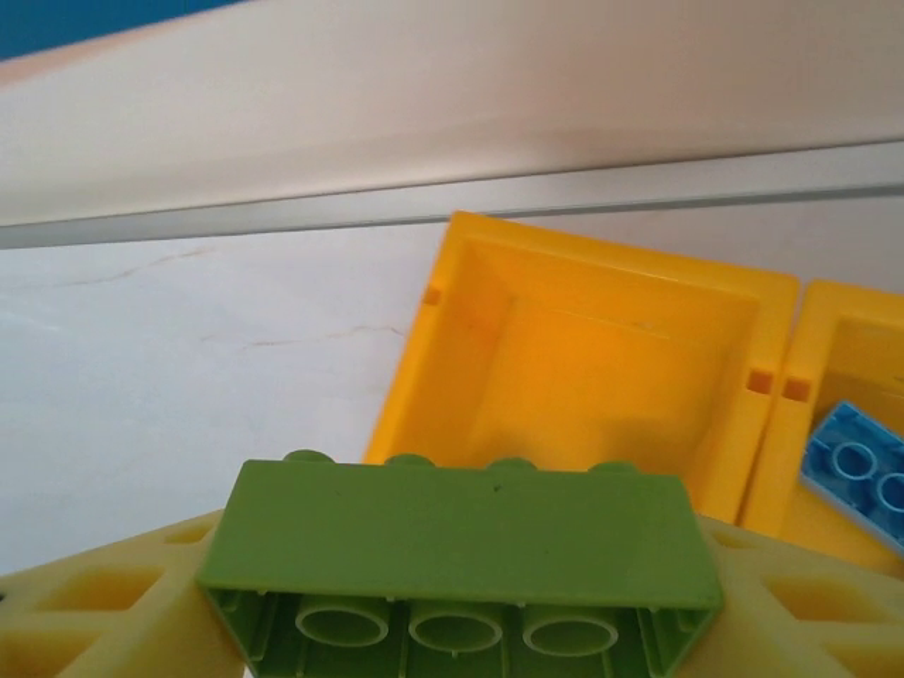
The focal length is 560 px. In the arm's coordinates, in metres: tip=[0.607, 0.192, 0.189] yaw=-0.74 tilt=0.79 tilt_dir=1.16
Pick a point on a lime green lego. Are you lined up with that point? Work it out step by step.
Lime green lego: pixel (466, 552)
Where the gripper would land if lowered straight down: (457, 537)
Error right in the picture ≈ 0.010 m
Error up in the picture ≈ 0.001 m
Picture right, in the arm's axes = (cos(yaw), sin(yaw)) = (cos(-0.74), sin(-0.74)) = (0.738, -0.674)
Picture up, in the arm's axes = (-sin(yaw), cos(yaw)) = (0.674, 0.738)
Move = error right × picture right + error up × picture up = 0.010 × (0.738, -0.674) + 0.001 × (0.674, 0.738) = (0.008, -0.006) m
New position = tip + move = (0.607, 0.192) + (0.008, -0.006) = (0.615, 0.186) m
Length of the move = √(0.008² + (-0.006)²) = 0.010 m
Lined up (within 0.02 m)? 0.010 < 0.02, so yes
